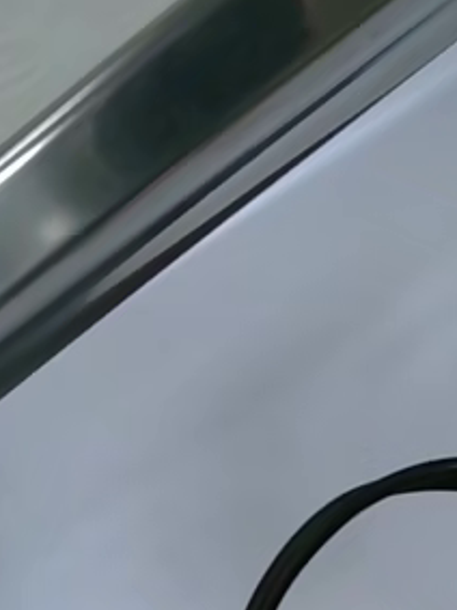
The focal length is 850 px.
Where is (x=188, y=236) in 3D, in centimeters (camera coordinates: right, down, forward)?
(-0.5, -0.9, 12.1)

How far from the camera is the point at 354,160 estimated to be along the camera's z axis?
119mm

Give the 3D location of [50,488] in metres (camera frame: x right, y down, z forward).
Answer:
(-0.027, 0.028, 0.131)

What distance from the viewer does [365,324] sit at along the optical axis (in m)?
0.125

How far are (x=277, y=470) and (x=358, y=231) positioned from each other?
0.128 ft

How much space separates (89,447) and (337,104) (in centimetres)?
6.1

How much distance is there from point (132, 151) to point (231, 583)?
0.253 feet

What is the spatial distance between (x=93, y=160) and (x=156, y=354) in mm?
41

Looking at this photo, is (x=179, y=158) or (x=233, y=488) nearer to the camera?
(x=179, y=158)

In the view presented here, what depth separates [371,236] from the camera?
12.2 centimetres

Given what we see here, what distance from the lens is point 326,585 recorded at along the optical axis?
137 millimetres

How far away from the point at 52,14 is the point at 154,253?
0.032m

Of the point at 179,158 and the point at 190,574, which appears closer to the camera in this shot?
the point at 179,158

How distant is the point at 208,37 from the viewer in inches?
3.47

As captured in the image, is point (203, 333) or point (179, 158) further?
point (203, 333)

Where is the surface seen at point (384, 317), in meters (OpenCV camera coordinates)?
(0.023, 0.002, 0.125)

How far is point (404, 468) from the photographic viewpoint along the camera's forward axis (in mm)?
130

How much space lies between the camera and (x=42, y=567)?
135 millimetres

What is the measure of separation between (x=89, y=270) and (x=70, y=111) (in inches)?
0.77

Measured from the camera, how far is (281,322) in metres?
0.125

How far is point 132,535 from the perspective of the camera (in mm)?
133
